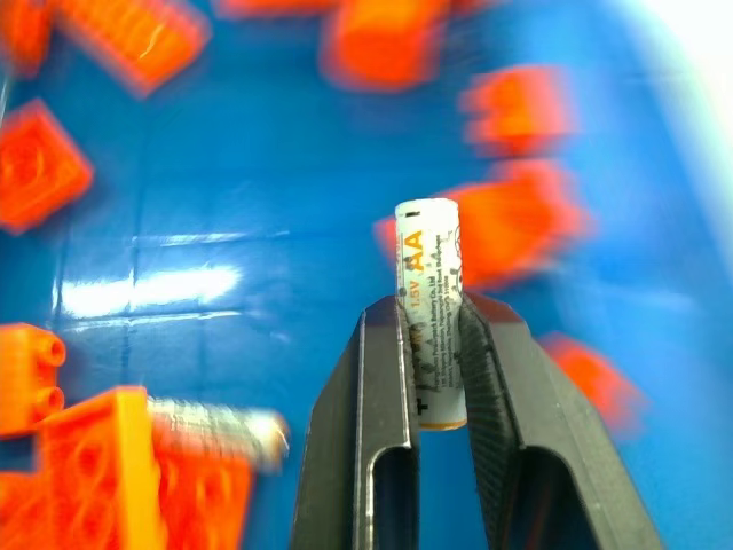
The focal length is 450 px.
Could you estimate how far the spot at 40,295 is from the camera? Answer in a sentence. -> The camera sees the spot at 40,295 at a depth of 15.0 cm.
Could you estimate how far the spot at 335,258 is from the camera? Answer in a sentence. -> The camera sees the spot at 335,258 at a depth of 16.1 cm.
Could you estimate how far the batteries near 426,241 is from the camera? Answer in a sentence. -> The camera sees the batteries near 426,241 at a depth of 9.2 cm.
